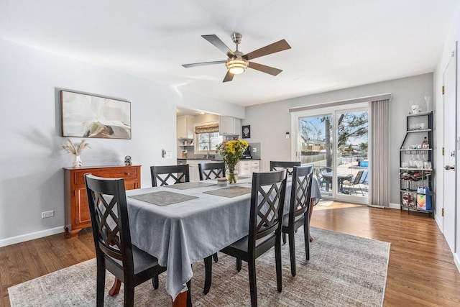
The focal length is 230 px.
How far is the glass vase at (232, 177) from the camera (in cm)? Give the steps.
Endpoints: (229, 170), (229, 184)
Actual span ≈ 14.3 cm
Apparent span = 184 − 170 = 14 px
Distance = focal length × actual span ÷ apparent span = 230 × 14.3 ÷ 14 = 234.9 cm
